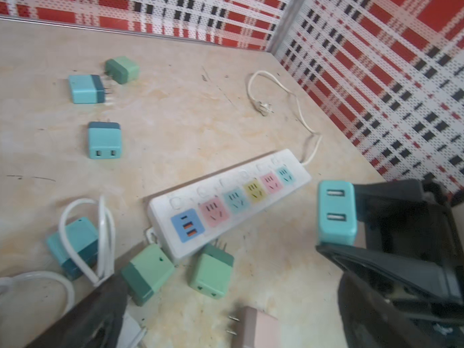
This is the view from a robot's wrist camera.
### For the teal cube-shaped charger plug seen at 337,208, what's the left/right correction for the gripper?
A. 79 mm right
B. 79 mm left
A

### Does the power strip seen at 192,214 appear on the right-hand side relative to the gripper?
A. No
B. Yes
A

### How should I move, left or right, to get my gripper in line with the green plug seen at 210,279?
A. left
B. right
A

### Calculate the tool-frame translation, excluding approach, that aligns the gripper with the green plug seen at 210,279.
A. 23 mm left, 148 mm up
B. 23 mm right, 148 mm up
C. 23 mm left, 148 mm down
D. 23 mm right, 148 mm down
C

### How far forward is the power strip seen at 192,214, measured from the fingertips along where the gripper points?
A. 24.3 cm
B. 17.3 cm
B

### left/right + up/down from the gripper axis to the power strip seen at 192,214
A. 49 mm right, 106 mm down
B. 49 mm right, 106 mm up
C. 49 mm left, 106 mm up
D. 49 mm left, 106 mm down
D

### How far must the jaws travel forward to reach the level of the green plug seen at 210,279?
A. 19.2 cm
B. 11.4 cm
B

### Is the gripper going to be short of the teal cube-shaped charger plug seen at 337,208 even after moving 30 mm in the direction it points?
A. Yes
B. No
A

